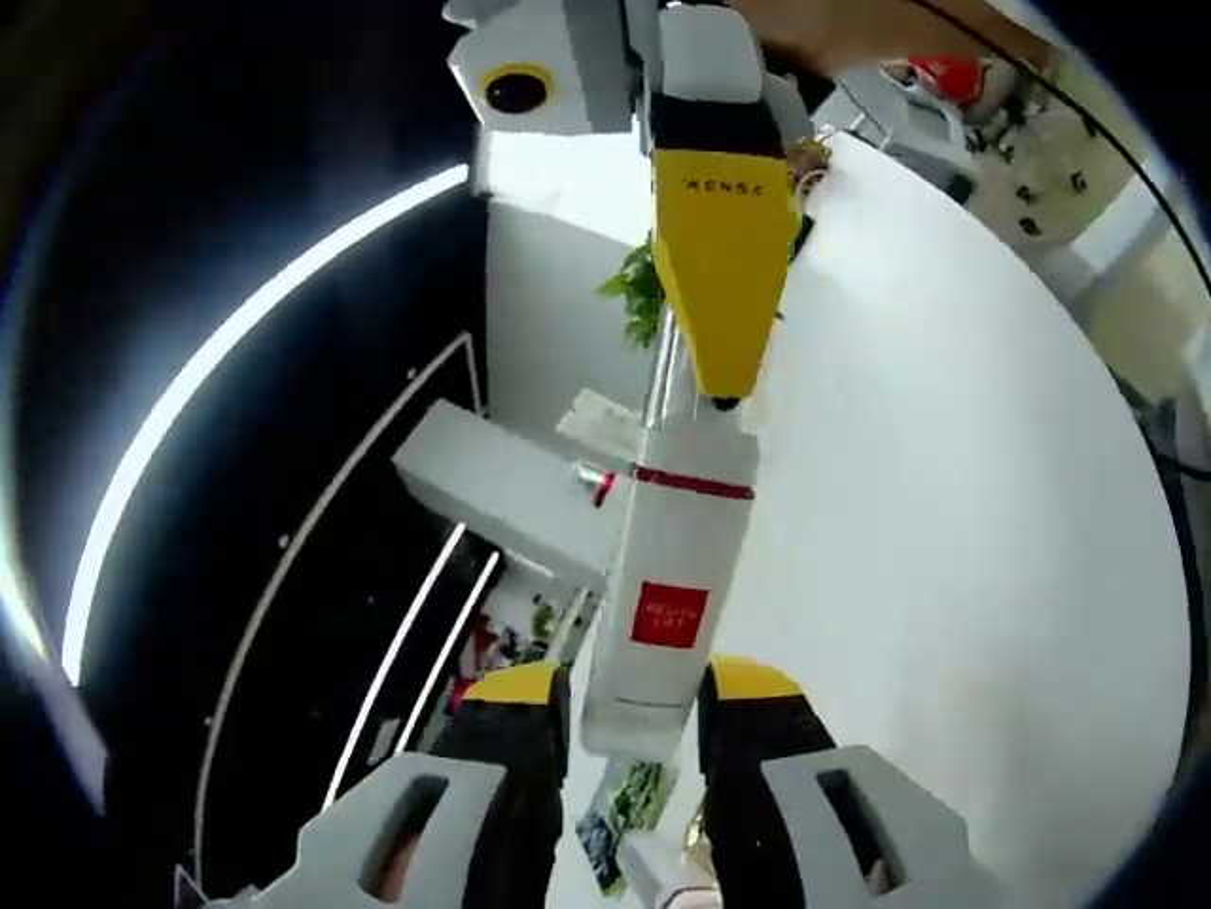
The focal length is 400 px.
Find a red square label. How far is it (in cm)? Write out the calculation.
Location: (659, 597)
Opposite edges: (636, 611), (700, 621)
Size in the image = sqrt((700 - 636)**2 + (621 - 611)**2) = 65 px
Actual size ~ 1.4 cm
Distance from the camera = focal length * actual size / size in the image = 400 * 1.4 / 65 = 8.6 cm
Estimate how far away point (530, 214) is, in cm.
222.9
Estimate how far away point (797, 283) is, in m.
0.532
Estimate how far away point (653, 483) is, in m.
0.079
